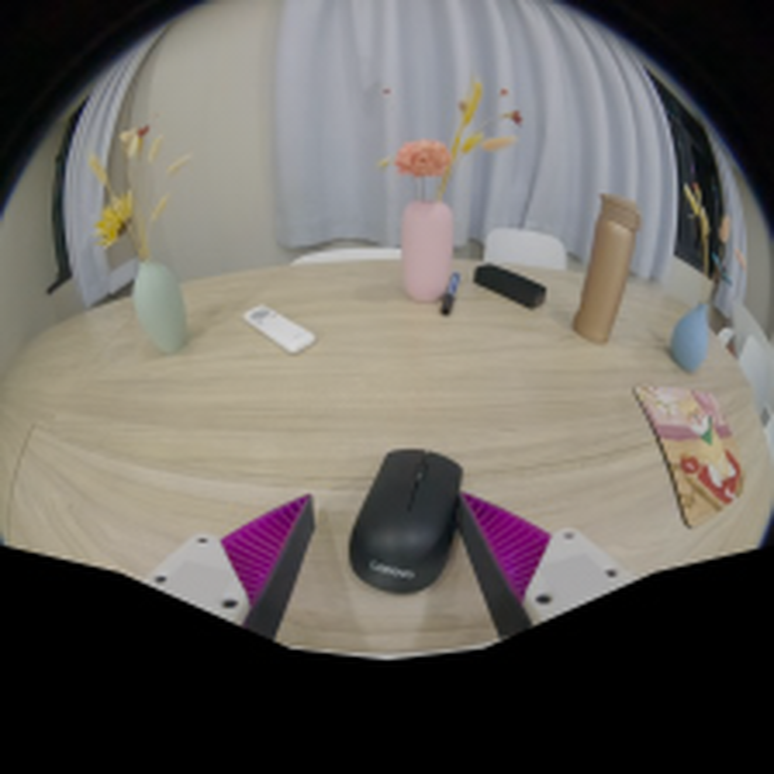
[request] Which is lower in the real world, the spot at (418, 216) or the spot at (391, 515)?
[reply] the spot at (391, 515)
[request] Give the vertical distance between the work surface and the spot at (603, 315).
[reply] 1.8 inches
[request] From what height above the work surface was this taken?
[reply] 7.6 inches
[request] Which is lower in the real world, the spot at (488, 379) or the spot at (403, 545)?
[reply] the spot at (488, 379)
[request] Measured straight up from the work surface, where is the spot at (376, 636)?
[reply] 0.0 inches
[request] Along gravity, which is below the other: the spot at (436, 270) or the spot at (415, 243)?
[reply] the spot at (436, 270)
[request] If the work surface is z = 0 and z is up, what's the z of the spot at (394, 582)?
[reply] 1.1 inches
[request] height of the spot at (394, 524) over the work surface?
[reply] 1.8 inches
